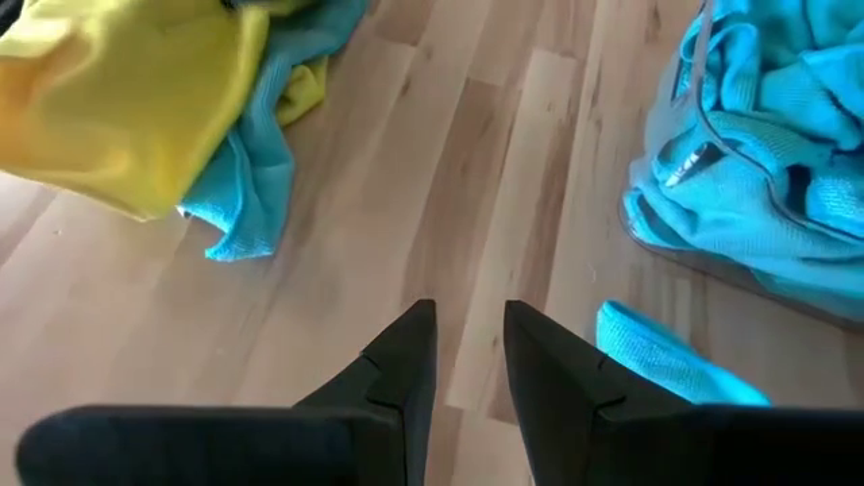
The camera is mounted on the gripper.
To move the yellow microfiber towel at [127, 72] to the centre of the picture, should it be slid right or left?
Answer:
right
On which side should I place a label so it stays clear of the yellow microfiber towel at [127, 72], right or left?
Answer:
right
